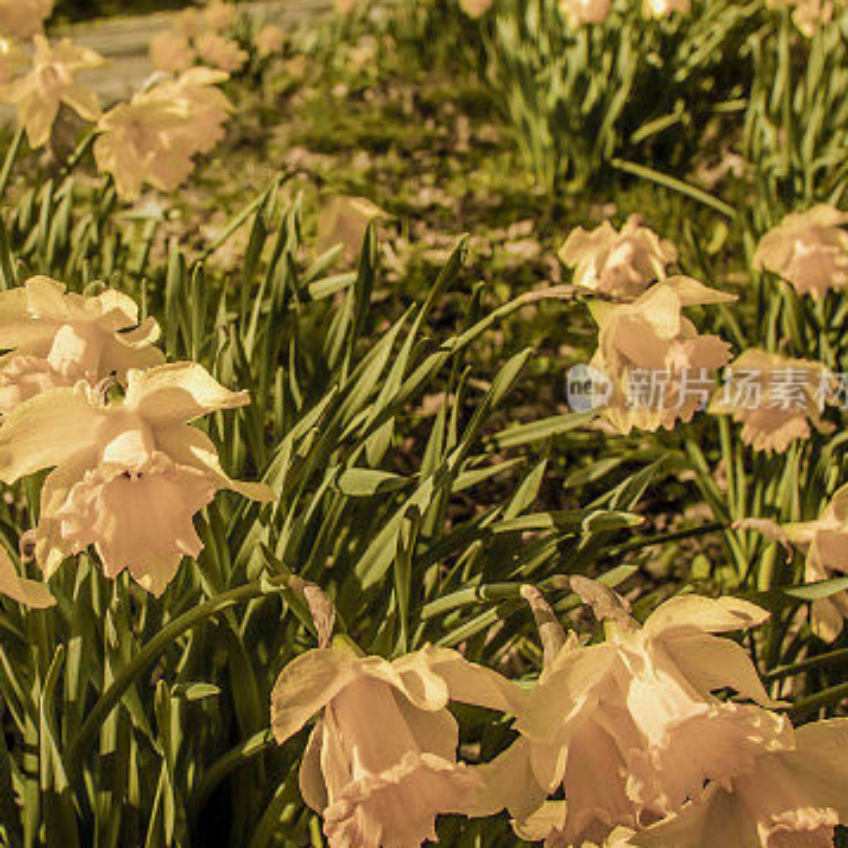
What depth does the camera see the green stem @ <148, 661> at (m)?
0.518 m.
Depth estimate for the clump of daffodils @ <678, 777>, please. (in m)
0.451 m.
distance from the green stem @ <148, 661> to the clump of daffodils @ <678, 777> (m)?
0.188 m.
